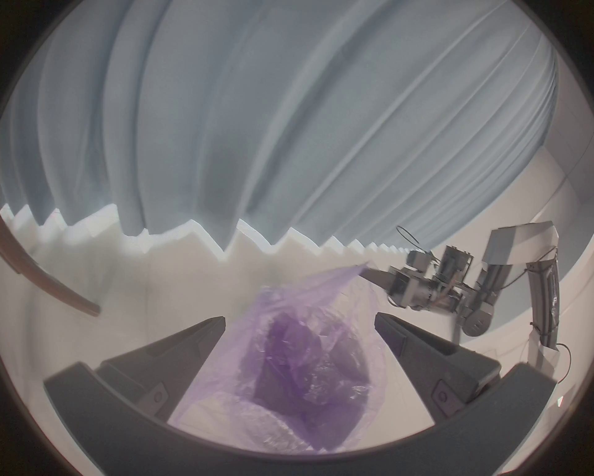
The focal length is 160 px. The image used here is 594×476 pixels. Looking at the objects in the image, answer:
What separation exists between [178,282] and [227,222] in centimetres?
19.5

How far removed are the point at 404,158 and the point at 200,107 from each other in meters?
0.497

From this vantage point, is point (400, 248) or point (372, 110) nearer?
point (372, 110)

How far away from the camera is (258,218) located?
1.621ft

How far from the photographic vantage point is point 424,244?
1504 millimetres

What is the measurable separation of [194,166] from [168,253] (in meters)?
0.236

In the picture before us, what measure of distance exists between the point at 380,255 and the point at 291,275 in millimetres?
760

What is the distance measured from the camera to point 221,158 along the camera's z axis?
276 mm

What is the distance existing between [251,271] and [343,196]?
37.1 cm

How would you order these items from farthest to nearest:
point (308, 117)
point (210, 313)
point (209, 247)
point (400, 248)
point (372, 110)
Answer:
point (400, 248)
point (209, 247)
point (210, 313)
point (308, 117)
point (372, 110)

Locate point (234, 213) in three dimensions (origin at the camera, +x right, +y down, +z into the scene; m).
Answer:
(-0.132, -0.054, 0.326)

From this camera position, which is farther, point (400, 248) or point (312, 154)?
point (400, 248)

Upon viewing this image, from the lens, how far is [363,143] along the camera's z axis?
30.0 cm

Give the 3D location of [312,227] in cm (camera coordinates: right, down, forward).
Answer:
(5.9, -4.3, 60.7)

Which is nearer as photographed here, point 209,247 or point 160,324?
point 160,324

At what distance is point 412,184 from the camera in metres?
0.499

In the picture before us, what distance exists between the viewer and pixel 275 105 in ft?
0.597

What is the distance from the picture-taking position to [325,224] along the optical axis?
583 millimetres

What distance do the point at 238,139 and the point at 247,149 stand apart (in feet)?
0.091

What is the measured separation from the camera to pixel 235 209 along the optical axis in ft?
1.045

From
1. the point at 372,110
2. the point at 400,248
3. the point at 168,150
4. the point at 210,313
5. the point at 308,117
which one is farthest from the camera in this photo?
the point at 400,248

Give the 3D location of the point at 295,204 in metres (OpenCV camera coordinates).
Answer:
(-0.005, -0.091, 0.424)

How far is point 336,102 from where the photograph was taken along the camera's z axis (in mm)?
258
